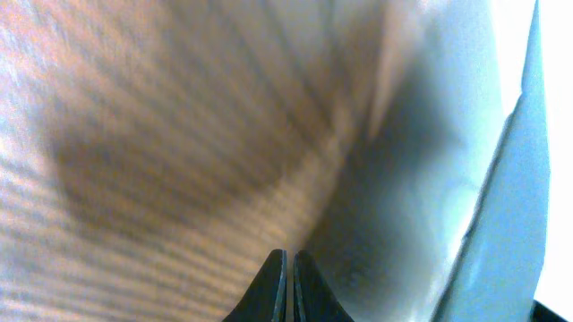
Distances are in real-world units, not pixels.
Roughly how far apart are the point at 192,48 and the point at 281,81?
3.5 centimetres

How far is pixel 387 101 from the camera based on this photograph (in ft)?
0.506

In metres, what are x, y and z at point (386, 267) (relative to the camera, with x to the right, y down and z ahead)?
(0.073, 0.080, 0.217)

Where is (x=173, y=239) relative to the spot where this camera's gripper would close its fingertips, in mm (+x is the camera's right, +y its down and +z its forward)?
(-40, -6, 8)

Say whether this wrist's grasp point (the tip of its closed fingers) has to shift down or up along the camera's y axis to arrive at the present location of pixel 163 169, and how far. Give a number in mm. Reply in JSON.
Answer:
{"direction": "up", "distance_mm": 31}

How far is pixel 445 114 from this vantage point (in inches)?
7.83

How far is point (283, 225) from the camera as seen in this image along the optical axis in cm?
13.5

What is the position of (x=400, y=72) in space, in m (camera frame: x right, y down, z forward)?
(0.059, -0.047, 0.153)

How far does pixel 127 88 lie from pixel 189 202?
4.2cm

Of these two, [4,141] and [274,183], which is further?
[274,183]

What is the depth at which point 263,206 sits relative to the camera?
124 mm

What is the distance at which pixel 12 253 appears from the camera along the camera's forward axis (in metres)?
0.076

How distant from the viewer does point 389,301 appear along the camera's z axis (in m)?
0.240

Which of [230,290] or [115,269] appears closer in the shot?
[115,269]

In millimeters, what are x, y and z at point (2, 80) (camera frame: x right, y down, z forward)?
(-65, -18, 65)

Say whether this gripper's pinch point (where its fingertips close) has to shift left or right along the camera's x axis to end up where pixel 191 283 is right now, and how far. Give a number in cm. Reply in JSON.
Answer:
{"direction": "left", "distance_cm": 3.8}

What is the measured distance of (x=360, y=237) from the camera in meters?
0.180

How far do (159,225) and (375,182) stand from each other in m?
0.120

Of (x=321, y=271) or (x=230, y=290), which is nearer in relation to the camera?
(x=230, y=290)

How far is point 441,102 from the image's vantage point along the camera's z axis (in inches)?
7.49

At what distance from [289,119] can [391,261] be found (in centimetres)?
15.8

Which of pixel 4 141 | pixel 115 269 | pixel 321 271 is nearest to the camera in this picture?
pixel 4 141

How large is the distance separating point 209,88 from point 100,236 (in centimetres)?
5.7

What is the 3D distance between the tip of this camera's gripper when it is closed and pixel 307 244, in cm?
5.7

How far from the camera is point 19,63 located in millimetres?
66

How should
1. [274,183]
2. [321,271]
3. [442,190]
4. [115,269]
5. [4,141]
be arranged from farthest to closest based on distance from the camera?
1. [442,190]
2. [321,271]
3. [274,183]
4. [115,269]
5. [4,141]

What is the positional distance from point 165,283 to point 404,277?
0.669 ft
